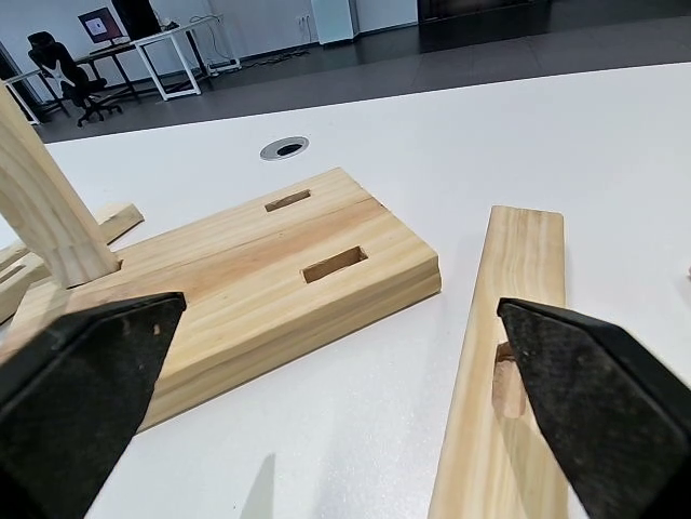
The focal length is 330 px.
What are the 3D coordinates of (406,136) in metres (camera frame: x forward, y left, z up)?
(0.332, -0.064, 0.145)

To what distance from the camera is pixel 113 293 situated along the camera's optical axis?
197 millimetres

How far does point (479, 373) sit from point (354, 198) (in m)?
0.140

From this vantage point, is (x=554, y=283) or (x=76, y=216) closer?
(x=554, y=283)

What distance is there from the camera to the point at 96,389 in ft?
0.209

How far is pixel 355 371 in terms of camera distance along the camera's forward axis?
0.156 meters

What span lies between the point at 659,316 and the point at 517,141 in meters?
0.193

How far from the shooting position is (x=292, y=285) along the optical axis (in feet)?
0.559

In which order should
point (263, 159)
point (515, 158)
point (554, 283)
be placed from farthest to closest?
1. point (263, 159)
2. point (515, 158)
3. point (554, 283)

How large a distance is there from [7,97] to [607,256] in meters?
0.320

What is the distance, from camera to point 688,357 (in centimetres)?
12.7

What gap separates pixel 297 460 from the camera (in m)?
0.133

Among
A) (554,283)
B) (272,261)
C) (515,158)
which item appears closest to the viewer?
(554,283)

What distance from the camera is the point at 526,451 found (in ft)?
0.332

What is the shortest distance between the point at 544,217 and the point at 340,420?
146 mm

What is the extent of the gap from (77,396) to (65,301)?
188 mm

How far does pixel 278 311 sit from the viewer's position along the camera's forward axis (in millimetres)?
159

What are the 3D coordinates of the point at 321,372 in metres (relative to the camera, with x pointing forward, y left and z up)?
(0.159, 0.011, -0.045)

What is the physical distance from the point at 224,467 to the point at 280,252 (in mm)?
110

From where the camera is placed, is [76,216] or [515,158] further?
[515,158]

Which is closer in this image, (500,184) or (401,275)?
(401,275)

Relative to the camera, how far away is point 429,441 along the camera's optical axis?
0.127 meters

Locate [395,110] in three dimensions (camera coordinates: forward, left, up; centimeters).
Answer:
(39.0, -6.2, 20.1)
